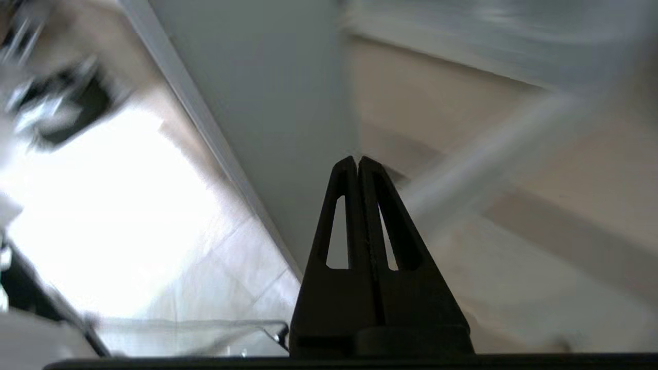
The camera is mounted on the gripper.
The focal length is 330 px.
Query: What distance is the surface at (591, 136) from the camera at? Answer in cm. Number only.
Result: 39.7
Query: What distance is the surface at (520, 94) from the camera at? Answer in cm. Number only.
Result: 46.1
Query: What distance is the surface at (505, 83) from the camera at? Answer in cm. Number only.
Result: 47.5
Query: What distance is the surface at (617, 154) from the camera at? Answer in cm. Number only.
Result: 38.0
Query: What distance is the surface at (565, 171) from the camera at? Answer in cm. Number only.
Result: 38.6
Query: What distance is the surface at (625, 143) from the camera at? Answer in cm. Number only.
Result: 38.3
